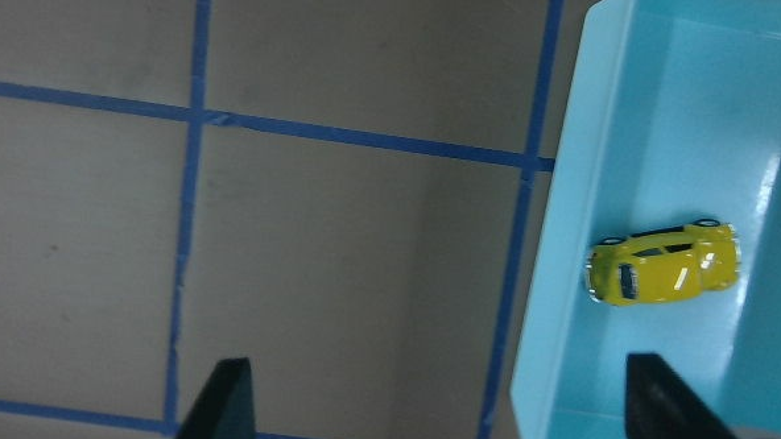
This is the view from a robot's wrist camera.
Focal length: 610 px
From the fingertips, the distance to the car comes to 30.7 cm.
